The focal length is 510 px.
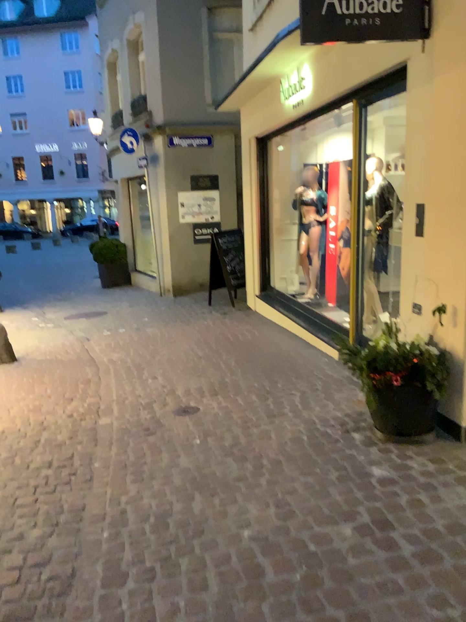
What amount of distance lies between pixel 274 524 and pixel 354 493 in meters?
0.46

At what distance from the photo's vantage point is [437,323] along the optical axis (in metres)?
3.14

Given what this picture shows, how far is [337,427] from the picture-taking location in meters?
3.27

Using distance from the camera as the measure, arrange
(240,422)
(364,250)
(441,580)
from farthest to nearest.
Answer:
(364,250) → (240,422) → (441,580)

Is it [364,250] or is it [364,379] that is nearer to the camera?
[364,379]

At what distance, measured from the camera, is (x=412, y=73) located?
3.14 m

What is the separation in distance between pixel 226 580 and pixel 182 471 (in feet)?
3.14

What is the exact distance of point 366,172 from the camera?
14.0ft

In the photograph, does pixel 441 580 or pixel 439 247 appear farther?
pixel 439 247

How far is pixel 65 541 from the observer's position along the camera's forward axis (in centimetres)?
224

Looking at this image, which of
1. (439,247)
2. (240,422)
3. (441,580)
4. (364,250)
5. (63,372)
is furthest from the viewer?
(63,372)

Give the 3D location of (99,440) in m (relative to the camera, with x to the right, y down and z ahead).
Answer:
(-0.86, 0.88, 3.34)

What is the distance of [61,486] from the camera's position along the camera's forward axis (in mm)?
2748

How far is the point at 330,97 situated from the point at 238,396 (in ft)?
8.81

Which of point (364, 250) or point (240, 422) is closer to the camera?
point (240, 422)

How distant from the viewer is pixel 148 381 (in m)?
4.55

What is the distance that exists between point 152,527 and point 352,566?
2.91ft

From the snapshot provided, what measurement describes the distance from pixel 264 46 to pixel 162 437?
3689 millimetres

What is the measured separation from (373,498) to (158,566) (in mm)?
1038

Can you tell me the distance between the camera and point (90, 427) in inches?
140

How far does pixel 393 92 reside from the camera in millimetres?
3592

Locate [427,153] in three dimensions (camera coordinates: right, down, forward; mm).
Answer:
(1138, -880, 3000)

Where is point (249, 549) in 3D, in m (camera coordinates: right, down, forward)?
(0.07, 1.00, 2.10)
